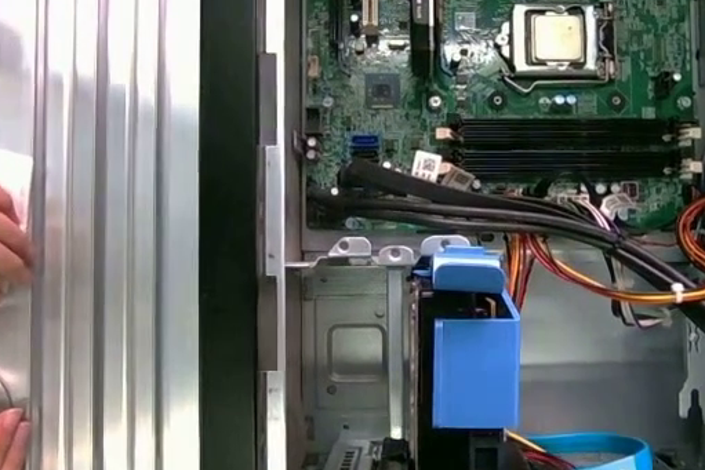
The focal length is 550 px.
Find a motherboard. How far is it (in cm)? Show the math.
Position in the image: (495, 48)
Opposite edges: (306, 68), (691, 68)
Apparent span = 691 - 306 = 385 px
Actual span ≈ 24.2 cm
Depth = focal length · actual span / apparent span = 550 · 24.2 / 385 = 34.6 cm
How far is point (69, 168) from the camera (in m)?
0.35
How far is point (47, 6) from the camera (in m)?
0.35
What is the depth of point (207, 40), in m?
0.18
